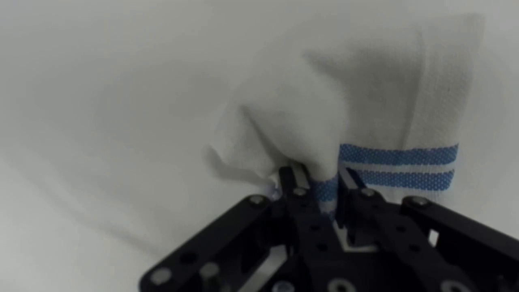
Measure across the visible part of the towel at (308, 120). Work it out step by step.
Real span: about 12.7 cm
Endpoints: (216, 126), (463, 111)
Span in pixels = sqrt((463 - 216)^2 + (126 - 111)^2) = 247 px
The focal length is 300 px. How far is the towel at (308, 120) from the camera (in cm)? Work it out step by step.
Distance = focal length * real span / span in pixels = 300 * 12.7 / 247 = 15.4 cm
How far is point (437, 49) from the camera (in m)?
0.143
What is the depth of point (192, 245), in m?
0.093
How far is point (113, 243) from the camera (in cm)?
18.2
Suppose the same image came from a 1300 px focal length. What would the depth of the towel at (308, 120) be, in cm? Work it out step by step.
Distance = focal length * real span / span in pixels = 1300 * 12.7 / 247 = 66.8 cm
